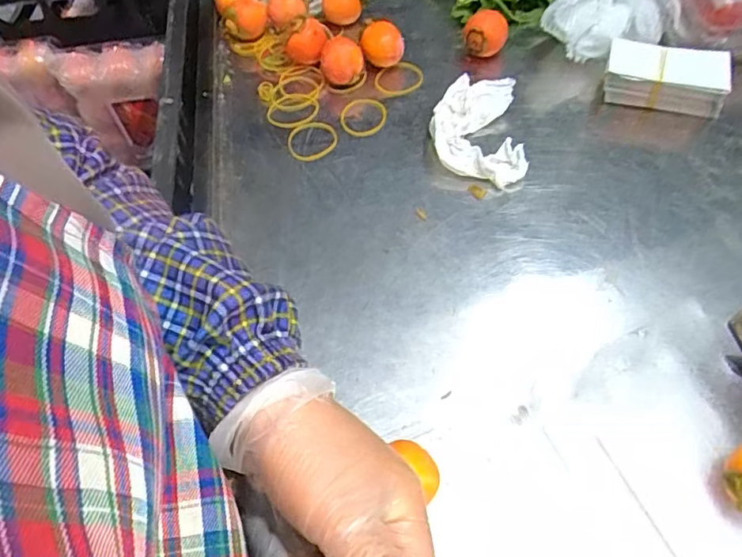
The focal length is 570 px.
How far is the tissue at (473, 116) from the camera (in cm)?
51.2
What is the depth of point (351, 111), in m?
0.55
